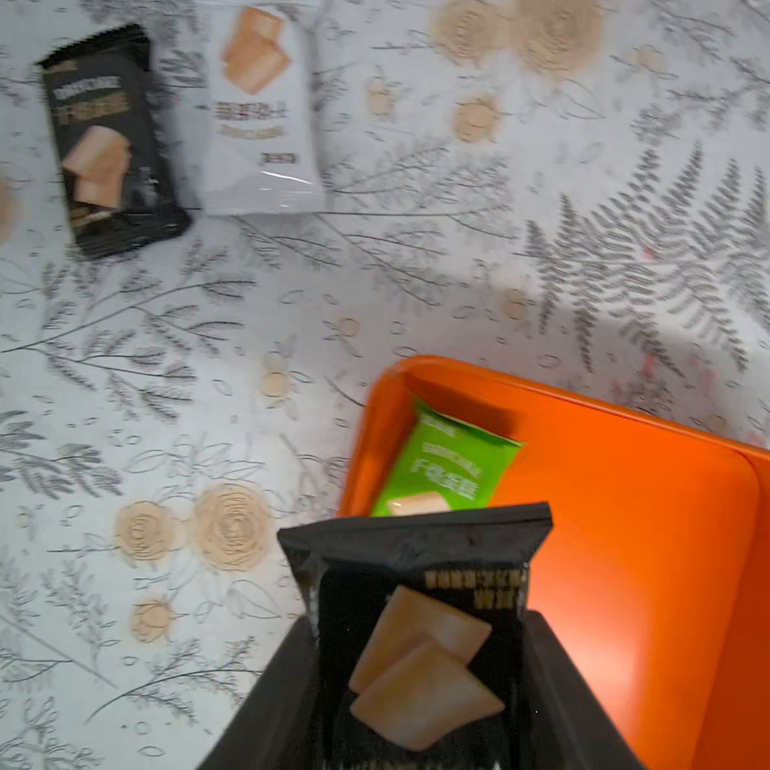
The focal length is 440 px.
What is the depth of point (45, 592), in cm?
20.4
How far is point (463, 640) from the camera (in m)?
0.08
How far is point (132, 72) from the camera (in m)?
0.18
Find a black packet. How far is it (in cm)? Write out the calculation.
Position in the image: (126, 212)
Edges: (57, 154), (156, 131)
Apparent size = √((156 − 57)² + (154 − 131)²) = 102 px
True size ≈ 4.3 cm
Distance = focal length × true size / apparent size = 440 × 4.3 / 102 = 18.5 cm
